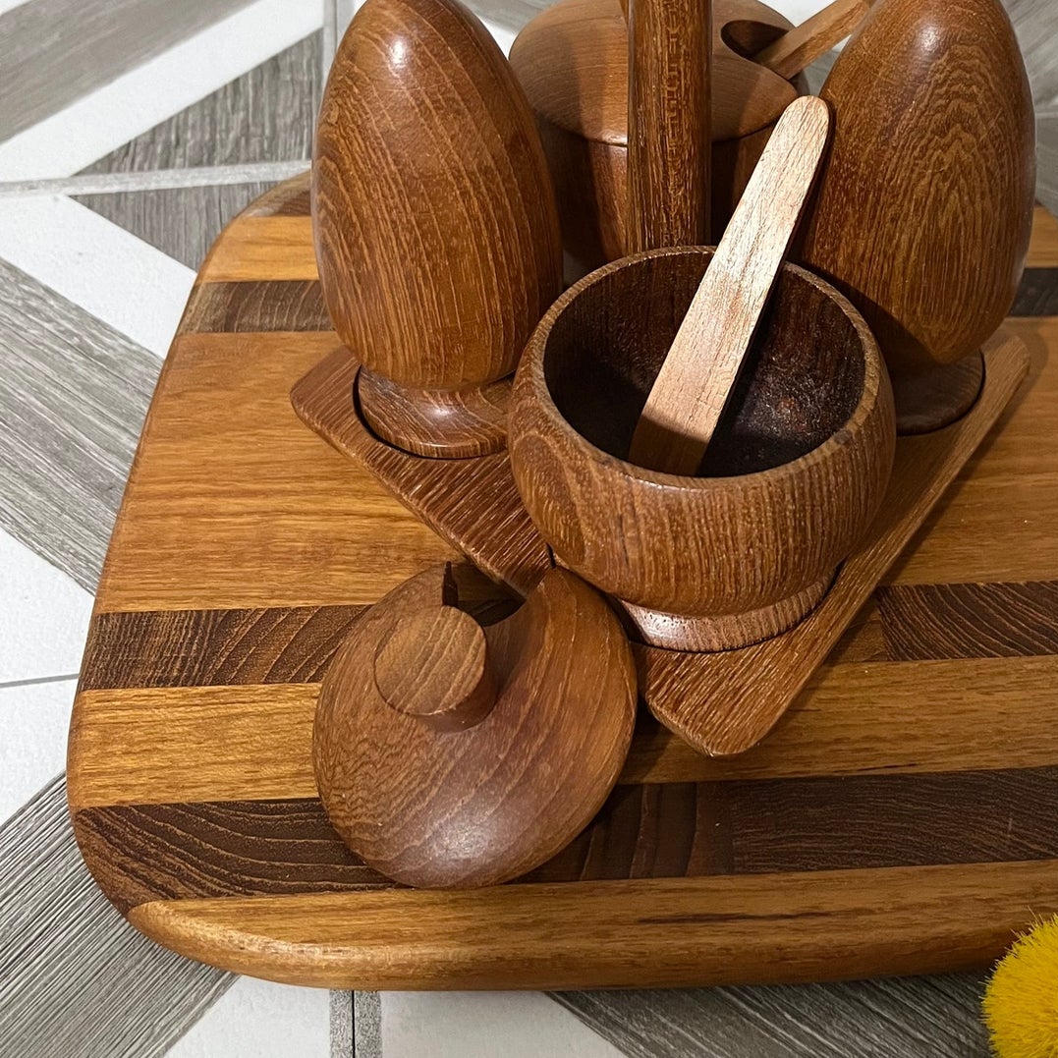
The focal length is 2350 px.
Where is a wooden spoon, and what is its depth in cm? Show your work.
Pixel: (731, 296)
Edge pixels: (654, 470), (816, 97)
Apparent size = sqrt((816 - 654)^2 + (470 - 97)^2) = 407 px
True size: about 7.7 cm
Depth = focal length * true size / apparent size = 2350 * 7.7 / 407 = 44.5 cm
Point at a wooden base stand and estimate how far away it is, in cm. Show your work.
Pixel: (787, 658)
Edge pixels: (685, 739), (1026, 352)
Apparent size = sqrt((1026 - 685)^2 + (739 - 352)^2) = 516 px
True size: about 10.1 cm
Depth = focal length * true size / apparent size = 2350 * 10.1 / 516 = 46.0 cm
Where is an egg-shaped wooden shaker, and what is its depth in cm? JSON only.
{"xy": [430, 218], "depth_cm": 45.1}
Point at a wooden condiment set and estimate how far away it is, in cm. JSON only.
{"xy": [650, 349], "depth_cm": 46.9}
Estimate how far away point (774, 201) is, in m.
0.449
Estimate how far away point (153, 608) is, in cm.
47.6
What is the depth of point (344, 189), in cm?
45.4
